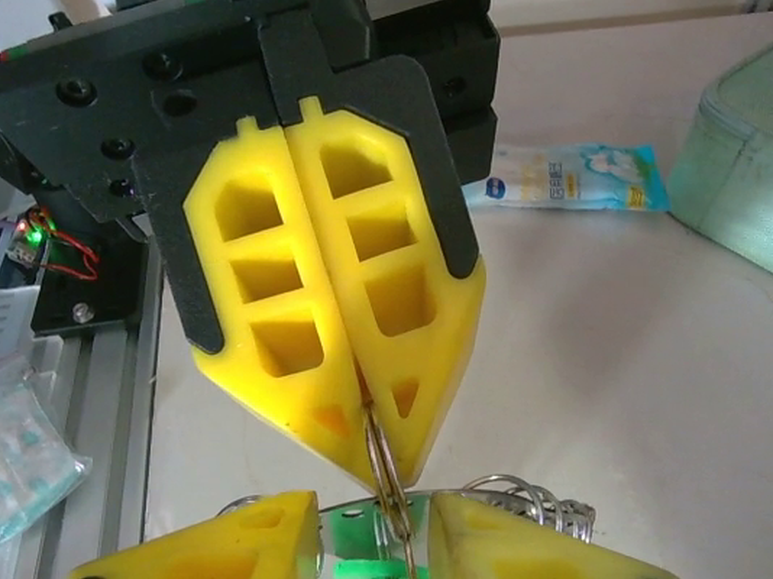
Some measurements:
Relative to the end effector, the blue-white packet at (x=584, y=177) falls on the right.
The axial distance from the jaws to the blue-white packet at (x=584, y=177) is 377 mm.
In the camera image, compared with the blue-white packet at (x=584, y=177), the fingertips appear lower.
